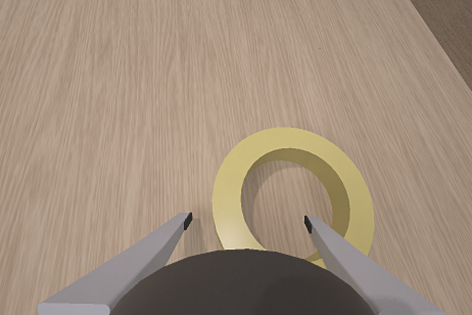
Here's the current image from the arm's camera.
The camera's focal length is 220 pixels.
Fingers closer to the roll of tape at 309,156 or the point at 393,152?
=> the roll of tape at 309,156
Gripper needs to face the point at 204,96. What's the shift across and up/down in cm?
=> Shift 4.0 cm to the left and 8.4 cm up.
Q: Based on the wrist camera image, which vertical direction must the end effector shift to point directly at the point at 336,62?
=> Up.
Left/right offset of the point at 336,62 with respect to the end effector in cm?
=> About 9.8 cm to the right, I think.
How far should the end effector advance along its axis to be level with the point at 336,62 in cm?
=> 12.2 cm or so.
